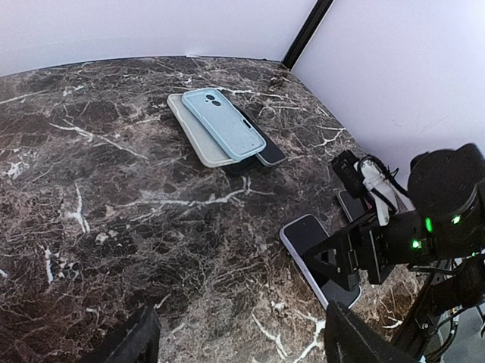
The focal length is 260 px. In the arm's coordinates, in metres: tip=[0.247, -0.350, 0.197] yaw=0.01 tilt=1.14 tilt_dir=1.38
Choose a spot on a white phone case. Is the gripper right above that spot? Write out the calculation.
White phone case: pixel (213, 156)
Spot straight below the gripper: (171, 343)
Gap right in the image: about 0.026 m
Gap up in the image: about 0.245 m
Image right, in the arm's axes = (cos(yaw), sin(yaw)) = (cos(0.01), sin(0.01)) = (1.000, 0.010)
Image up, in the arm's axes = (-sin(yaw), cos(yaw)) = (-0.010, 1.000)
Move = gap right * image right + gap up * image up = 0.026 * (1.000, 0.010) + 0.245 * (-0.010, 1.000) = (0.024, 0.245) m
New position = tip + move = (0.247, -0.350) + (0.024, 0.245) = (0.271, -0.105) m
Length of the move = sqrt(0.024^2 + 0.245^2) = 0.246 m
Lined up (within 0.02 m)? 0.246 >= 0.02, so no
